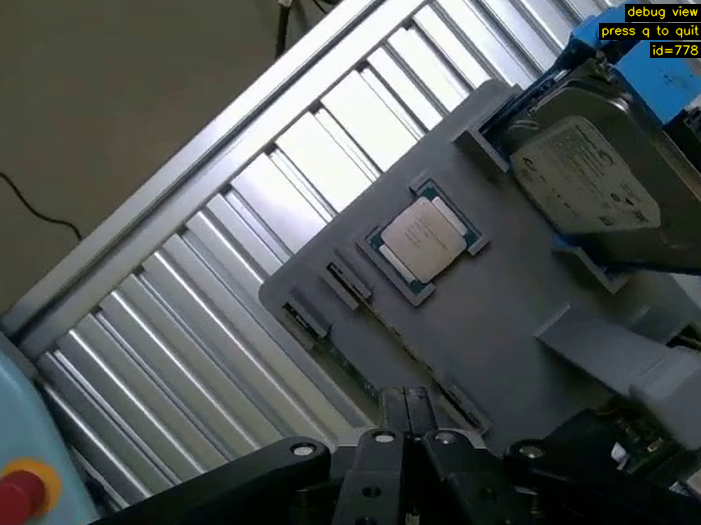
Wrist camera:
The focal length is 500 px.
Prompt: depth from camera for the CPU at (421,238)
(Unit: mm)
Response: 300 millimetres

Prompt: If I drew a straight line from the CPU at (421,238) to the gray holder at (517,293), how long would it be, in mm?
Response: 74 millimetres

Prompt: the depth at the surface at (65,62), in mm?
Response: 1161 millimetres

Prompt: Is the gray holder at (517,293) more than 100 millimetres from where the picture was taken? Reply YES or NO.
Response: YES

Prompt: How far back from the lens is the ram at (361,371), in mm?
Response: 323 millimetres

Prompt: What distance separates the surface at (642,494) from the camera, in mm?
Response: 86 millimetres

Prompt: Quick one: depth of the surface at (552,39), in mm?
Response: 311 millimetres

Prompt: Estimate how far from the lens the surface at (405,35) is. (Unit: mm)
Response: 314 millimetres

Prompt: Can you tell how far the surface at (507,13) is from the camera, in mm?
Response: 311 millimetres

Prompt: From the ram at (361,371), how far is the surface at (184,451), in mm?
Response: 134 millimetres

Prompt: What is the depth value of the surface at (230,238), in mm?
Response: 327 millimetres

